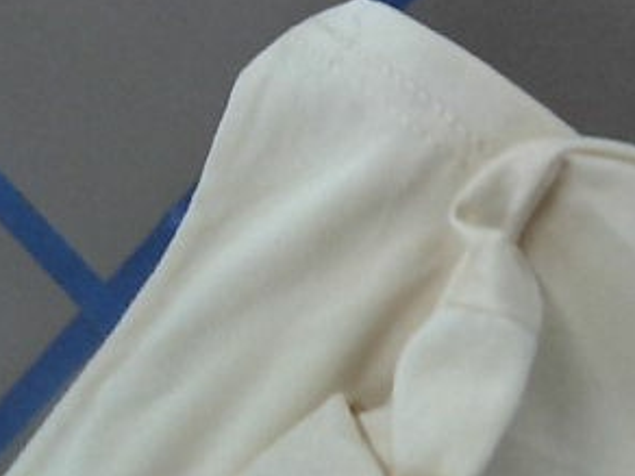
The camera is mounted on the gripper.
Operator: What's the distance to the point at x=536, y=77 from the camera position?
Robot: 22 centimeters
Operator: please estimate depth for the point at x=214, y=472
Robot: 24 centimeters
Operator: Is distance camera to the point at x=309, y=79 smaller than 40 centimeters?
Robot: Yes
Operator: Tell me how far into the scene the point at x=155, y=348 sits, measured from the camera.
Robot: 24 centimeters
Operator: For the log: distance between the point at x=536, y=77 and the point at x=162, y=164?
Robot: 10 centimeters
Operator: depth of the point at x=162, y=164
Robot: 25 centimeters
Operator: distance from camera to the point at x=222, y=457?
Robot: 23 centimeters
